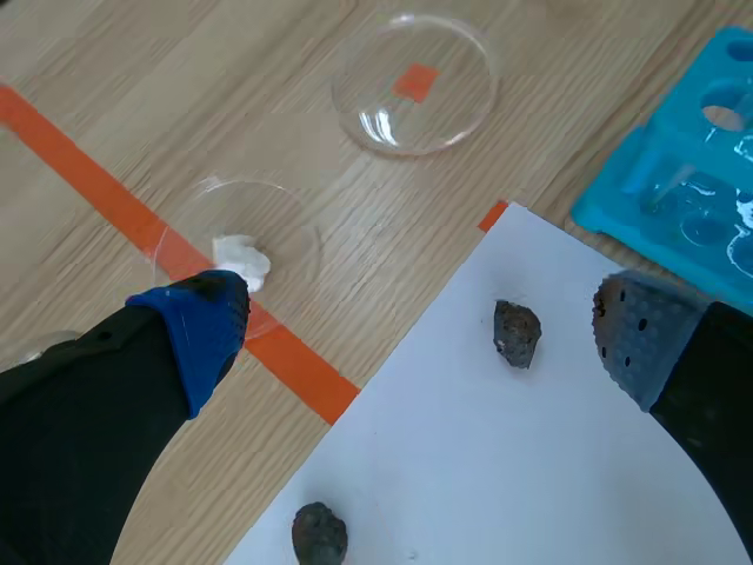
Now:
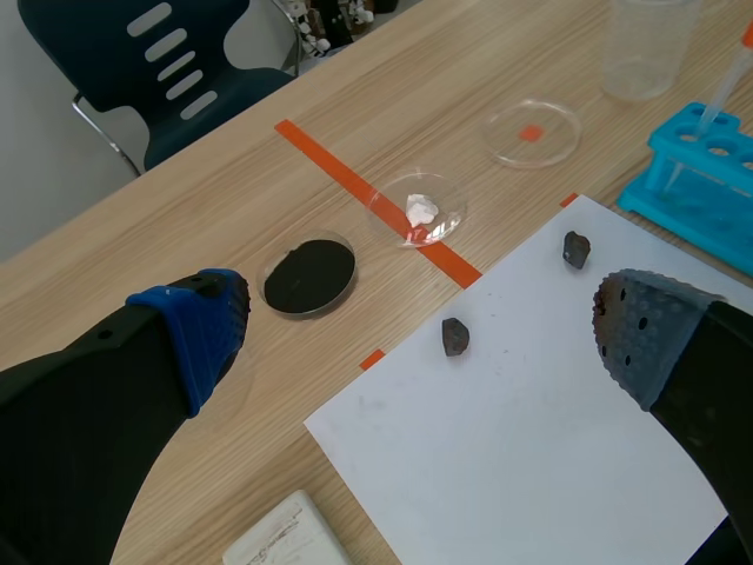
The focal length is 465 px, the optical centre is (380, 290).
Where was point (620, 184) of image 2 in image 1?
[575, 174]
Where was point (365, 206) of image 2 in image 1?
[148, 260]
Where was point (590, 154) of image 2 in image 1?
[518, 117]
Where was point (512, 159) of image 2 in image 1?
[389, 138]
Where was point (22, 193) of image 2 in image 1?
out of view
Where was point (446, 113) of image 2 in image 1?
[271, 51]
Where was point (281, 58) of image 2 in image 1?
out of view
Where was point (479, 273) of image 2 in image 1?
[354, 388]
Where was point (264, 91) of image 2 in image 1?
out of view
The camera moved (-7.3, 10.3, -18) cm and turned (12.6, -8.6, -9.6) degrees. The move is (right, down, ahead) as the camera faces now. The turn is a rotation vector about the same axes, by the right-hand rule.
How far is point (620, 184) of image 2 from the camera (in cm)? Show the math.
Same point in image 1: (575, 174)
Lens distortion: small
Without the rotation = (575, 174) rotated by (-12.6, 8.6, 9.6) degrees = (667, 315)
Shift in y = 315 - 184 = 131 px
Pixels from centre = 315 - 290 = 25 px
Depth = (focal length · move down - pixels from centre · move ahead) / shift = (465 · 10.3 - 25 · (-18)) / 131 = (4789.5 - (-450)) / 131 = 5239.5 / 131 = 40.0 cm
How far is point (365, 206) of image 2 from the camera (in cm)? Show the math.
Same point in image 1: (148, 260)
Lens distortion: small
Without the rotation = (148, 260) rotated by (-12.6, 8.6, 9.6) degrees = (229, 331)
Shift in x = 229 - 365 = -136 px
Pixels from centre = 229 - 380 = -151 px
Depth = (focal length · move right - pixels from centre · move ahead) / shift = (465 · (-7.3) - (-151) · (-18)) / (-136) = (-3394.5 - 2718) / (-136) = -6112.5 / (-136) = 44.9 cm
